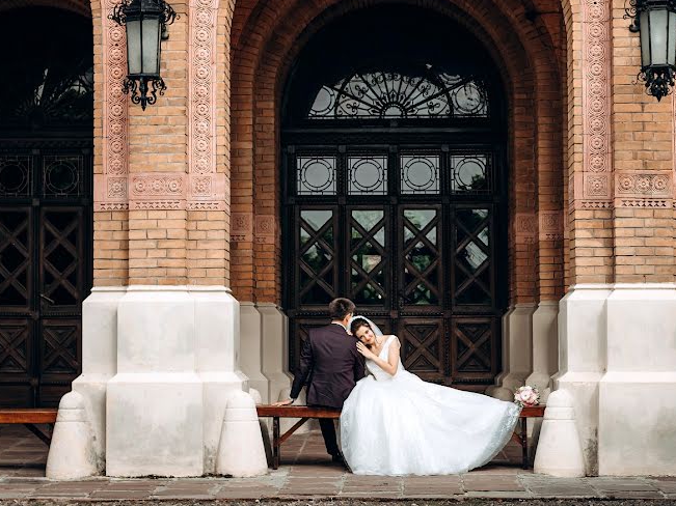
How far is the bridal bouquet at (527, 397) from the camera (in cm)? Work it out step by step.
Edges: (513, 395), (540, 395)
Physical size ≈ 23.4 cm
Size in the image = 540 − 513 = 27 px
Focal length ≈ 1310 px
Distance = focal length × physical size ÷ size in the image = 1310 × 23.4 ÷ 27 = 1135.3 cm
